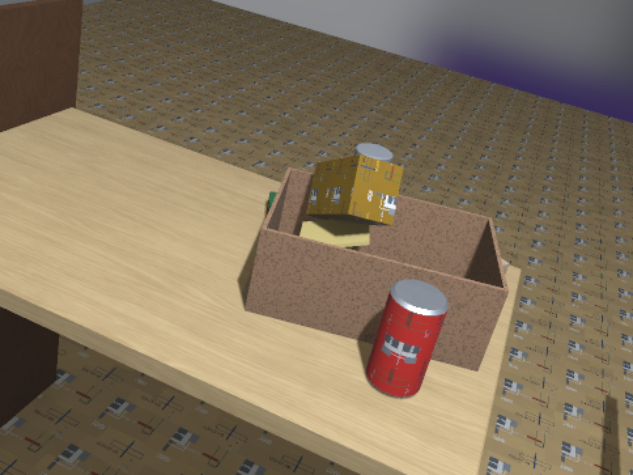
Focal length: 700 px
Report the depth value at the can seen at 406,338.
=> about 0.775 metres
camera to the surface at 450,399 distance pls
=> about 0.835 metres
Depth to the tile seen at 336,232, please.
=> about 0.918 metres
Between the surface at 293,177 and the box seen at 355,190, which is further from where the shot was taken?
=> the surface at 293,177
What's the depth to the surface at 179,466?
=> about 1.559 metres
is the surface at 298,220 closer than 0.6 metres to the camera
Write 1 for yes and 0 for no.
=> 0
